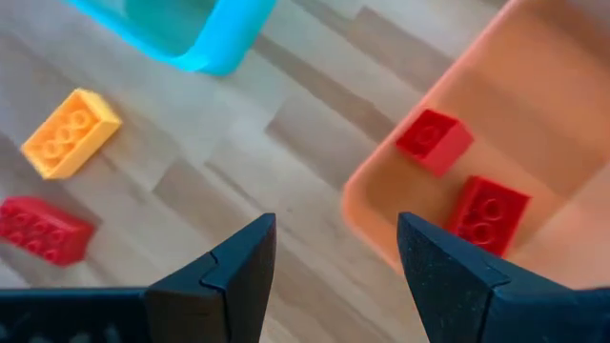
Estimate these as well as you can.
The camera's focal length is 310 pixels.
(1) How far forward, along the gripper's axis, is the orange bin @ (496, 124) from the tips of the jaws? Use meters.
Solution: about 0.11 m
(2) Shift the hand to face the orange bin @ (496, 124): how much over and up or down? Use meters.
Solution: right by 0.11 m and up by 0.01 m
